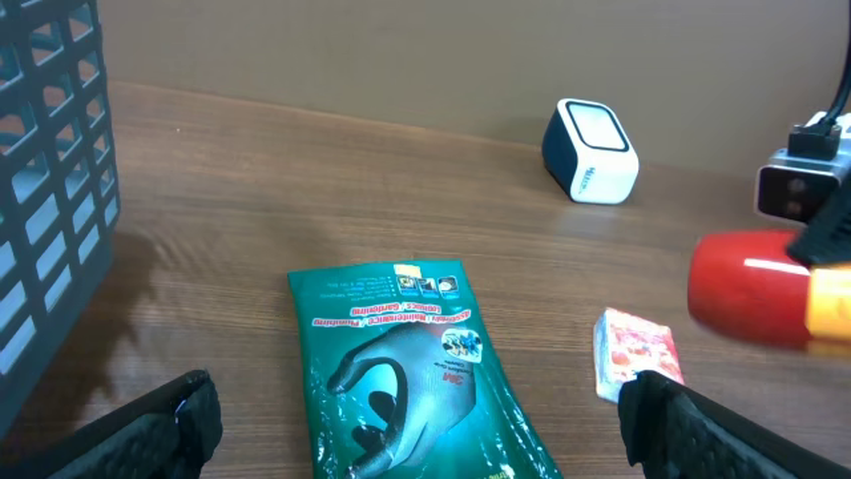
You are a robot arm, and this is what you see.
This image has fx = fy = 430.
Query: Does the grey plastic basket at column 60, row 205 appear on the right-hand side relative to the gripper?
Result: no
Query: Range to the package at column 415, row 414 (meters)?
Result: about 0.246m
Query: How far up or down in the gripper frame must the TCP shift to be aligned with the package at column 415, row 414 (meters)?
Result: down by 0.125m
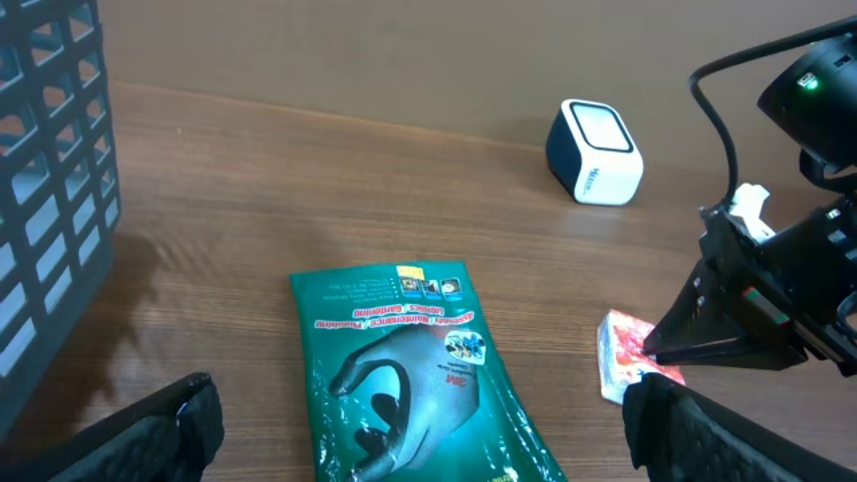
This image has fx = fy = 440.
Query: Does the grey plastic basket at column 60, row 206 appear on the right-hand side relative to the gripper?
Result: no
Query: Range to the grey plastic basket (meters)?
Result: about 0.230m
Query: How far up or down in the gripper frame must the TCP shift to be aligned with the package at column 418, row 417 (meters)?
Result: down by 0.125m
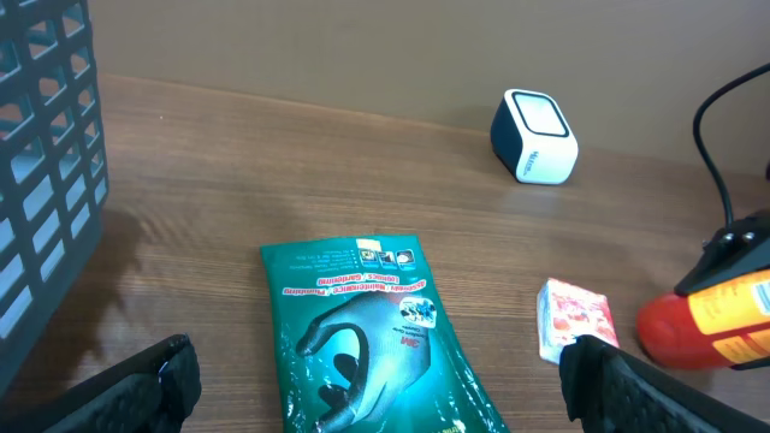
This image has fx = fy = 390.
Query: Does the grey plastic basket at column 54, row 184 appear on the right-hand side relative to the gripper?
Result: no
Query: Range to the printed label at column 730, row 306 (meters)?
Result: about 0.276m
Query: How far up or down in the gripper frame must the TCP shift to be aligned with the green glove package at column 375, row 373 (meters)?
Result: down by 0.123m
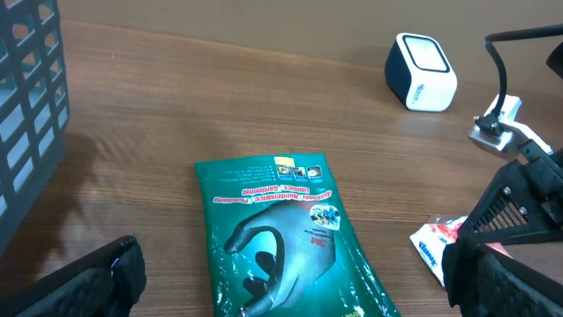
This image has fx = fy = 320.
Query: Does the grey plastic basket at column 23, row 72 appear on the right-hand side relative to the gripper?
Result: no
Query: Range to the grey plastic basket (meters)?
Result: about 0.230m
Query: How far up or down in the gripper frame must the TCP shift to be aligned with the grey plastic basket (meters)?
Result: up by 0.015m
